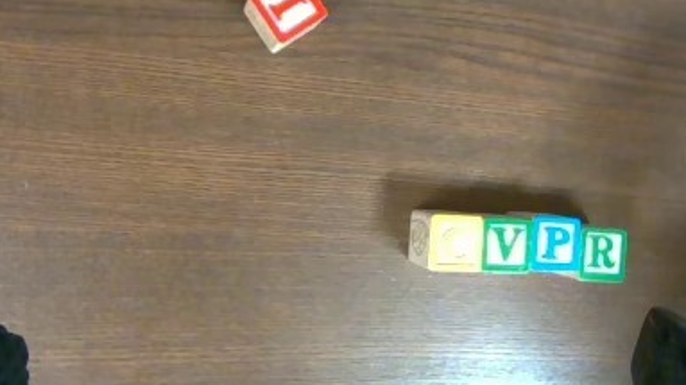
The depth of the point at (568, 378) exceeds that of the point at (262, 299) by 5.2 cm.
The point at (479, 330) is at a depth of 35.9 cm.
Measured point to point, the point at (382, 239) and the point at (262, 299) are 7.6 cm apart.
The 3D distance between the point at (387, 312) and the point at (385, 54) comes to 14.9 cm.
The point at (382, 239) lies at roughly 34.0 cm from the camera.
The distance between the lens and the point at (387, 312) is 34.3 cm.
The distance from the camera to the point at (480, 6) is 34.9 cm.
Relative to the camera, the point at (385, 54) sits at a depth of 33.5 cm.
